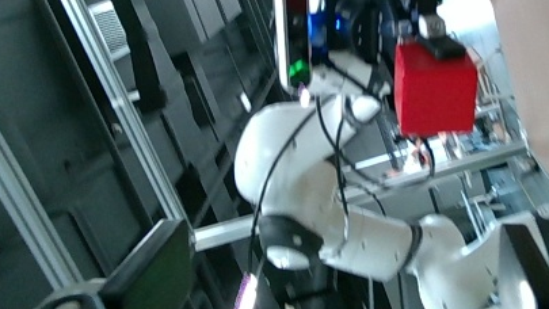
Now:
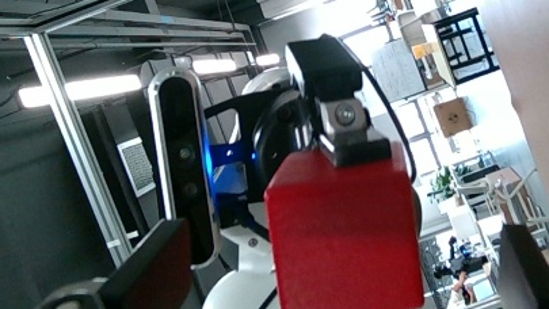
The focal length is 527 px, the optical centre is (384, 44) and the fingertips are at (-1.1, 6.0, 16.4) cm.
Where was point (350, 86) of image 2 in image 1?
[434, 4]
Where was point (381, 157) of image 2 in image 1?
[460, 57]
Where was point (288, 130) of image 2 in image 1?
[371, 15]
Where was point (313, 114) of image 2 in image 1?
[410, 19]
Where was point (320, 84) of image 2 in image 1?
[419, 2]
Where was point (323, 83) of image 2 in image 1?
[420, 1]
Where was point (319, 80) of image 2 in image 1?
[418, 0]
